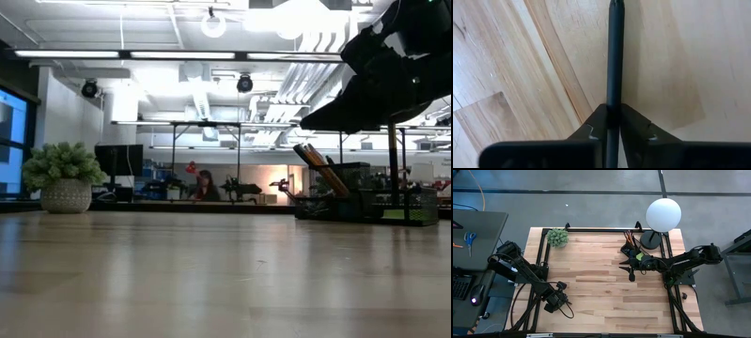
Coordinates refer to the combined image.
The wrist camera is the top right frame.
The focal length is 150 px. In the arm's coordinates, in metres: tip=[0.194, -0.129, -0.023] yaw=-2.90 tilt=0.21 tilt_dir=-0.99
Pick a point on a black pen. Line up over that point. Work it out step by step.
Black pen: pixel (615, 65)
Going straight down, the gripper lands at: (616, 111)
Error right in the picture ≈ -0.001 m
Error up in the picture ≈ 0.033 m
Picture right, in the arm's axes = (cos(yaw), sin(yaw)) = (cos(-2.90), sin(-2.90)) = (-0.971, -0.239)
Picture up, in the arm's axes = (-sin(yaw), cos(yaw)) = (0.239, -0.971)
Move = error right × picture right + error up × picture up = -0.001 × (-0.971, -0.239) + 0.033 × (0.239, -0.971) = (0.009, -0.032) m
Target = tip + move = (0.194, -0.129) + (0.009, -0.032) = (0.203, -0.161) m
Length of the move = √(0.009² + (-0.032)²) = 0.033 m
Lined up before the move (within 0.02 m)? 0.033 ≥ 0.02, so no
